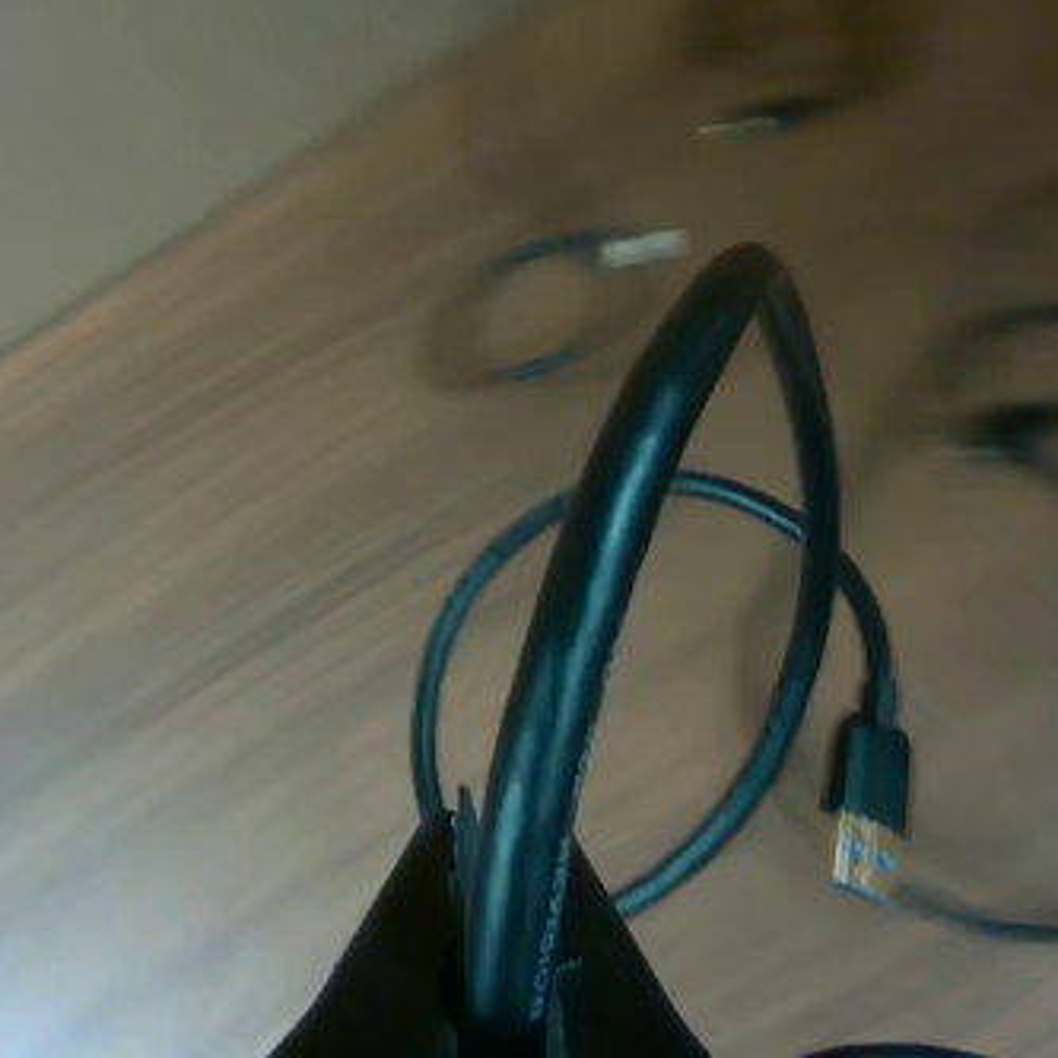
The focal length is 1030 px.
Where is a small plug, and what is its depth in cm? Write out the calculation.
Position in the image: (872, 745)
Edge pixels: (863, 893), (872, 722)
Size in the image = √((872 - 863)² + (893 - 722)²) = 171 px
Physical size ≈ 6.2 cm
Distance = focal length × physical size / size in the image = 1030 × 6.2 / 171 = 37.3 cm
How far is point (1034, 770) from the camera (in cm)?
37.6
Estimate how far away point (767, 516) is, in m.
0.43
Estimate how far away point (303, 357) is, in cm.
51.7
